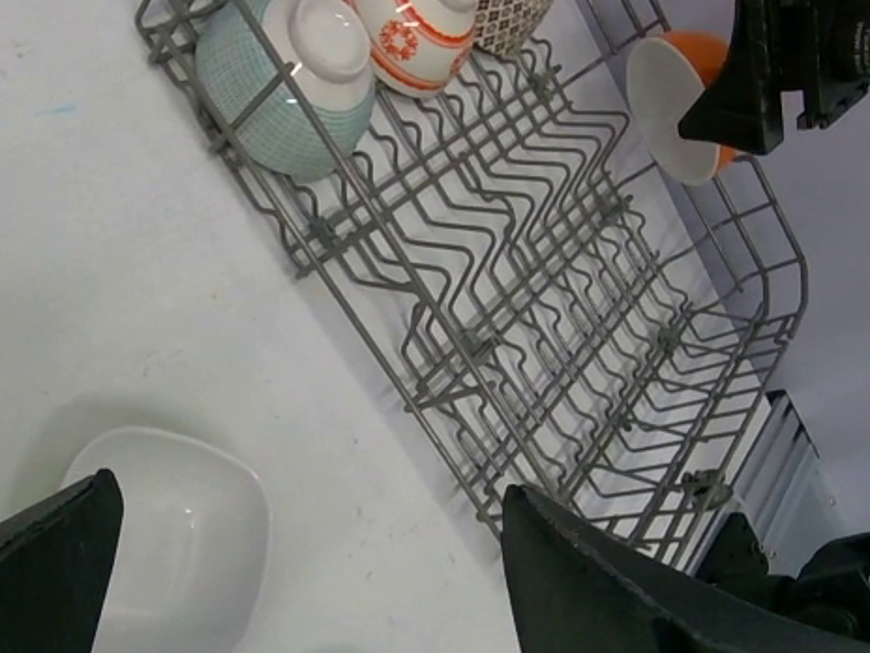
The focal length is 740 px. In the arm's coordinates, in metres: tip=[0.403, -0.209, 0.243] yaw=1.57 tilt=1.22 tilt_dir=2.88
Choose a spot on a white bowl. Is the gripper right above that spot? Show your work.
White bowl: at (184, 588)
Spot straight below the gripper: (41, 551)
Offset right in the picture ≈ 0.071 m
Offset up in the picture ≈ -0.014 m
Picture right, in the arm's axes = (cos(yaw), sin(yaw)) = (cos(1.57), sin(1.57)) = (0.001, 1.000)
Picture up, in the arm's axes = (-sin(yaw), cos(yaw)) = (-1.000, 0.001)
Move = offset right * picture right + offset up * picture up = 0.071 * (0.001, 1.000) + (-0.014) * (-1.000, 0.001) = (0.014, 0.071) m
New position = tip + move = (0.403, -0.209) + (0.014, 0.071) = (0.417, -0.138) m
Distance to move = sqrt(0.014^2 + 0.071^2) = 0.072 m
Lined up (within 0.02 m)? 0.072 >= 0.02, so no
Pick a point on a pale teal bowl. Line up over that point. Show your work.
Pale teal bowl: at (235, 68)
Spot straight below the gripper: (41, 551)
Offset right in the picture ≈ 0.061 m
Offset up in the picture ≈ 0.255 m
Picture right, in the arm's axes = (cos(yaw), sin(yaw)) = (cos(1.57), sin(1.57)) = (0.001, 1.000)
Picture up, in the arm's axes = (-sin(yaw), cos(yaw)) = (-1.000, 0.001)
Move = offset right * picture right + offset up * picture up = 0.061 * (0.001, 1.000) + 0.255 * (-1.000, 0.001) = (-0.255, 0.061) m
New position = tip + move = (0.403, -0.209) + (-0.255, 0.061) = (0.148, -0.148) m
Distance to move = sqrt((-0.255)^2 + 0.061^2) = 0.262 m
Lined up before moving (within 0.02 m)? 0.262 >= 0.02, so no
